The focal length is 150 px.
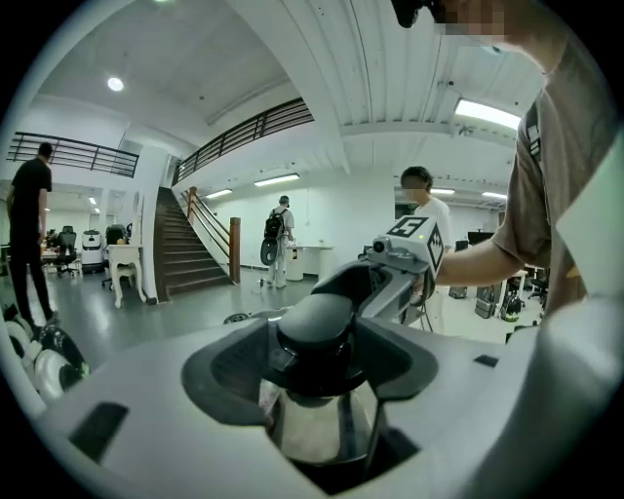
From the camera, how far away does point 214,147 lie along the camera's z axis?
3.184 m

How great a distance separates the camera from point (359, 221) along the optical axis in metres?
3.082

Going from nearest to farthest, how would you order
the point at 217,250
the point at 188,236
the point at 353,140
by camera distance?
the point at 353,140 < the point at 188,236 < the point at 217,250

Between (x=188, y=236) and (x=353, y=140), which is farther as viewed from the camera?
(x=188, y=236)

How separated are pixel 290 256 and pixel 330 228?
3.685 feet

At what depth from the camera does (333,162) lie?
9.703 feet

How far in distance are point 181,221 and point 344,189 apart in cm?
411.7

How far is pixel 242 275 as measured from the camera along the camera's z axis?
3.310 metres

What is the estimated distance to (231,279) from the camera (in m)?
2.615

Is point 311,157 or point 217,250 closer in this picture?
point 311,157

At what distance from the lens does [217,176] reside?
3.150m

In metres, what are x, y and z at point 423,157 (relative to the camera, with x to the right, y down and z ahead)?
(2.250, -1.838, 2.257)

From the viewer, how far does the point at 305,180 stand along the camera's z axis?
3.468 meters

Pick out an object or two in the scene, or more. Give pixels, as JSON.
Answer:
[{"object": "knob", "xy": [314, 326]}]

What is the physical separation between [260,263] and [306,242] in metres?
1.521

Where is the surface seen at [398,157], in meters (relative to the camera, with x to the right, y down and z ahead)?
(1.755, -1.857, 2.461)

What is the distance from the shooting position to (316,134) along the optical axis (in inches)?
79.02

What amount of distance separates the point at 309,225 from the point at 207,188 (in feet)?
11.594
